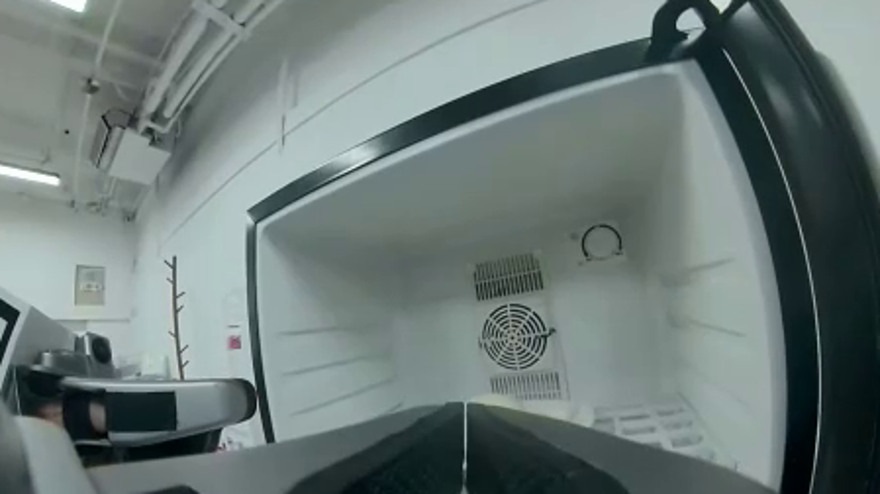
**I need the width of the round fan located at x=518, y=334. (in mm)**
About 78 mm.

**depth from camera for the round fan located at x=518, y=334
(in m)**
About 0.344 m.

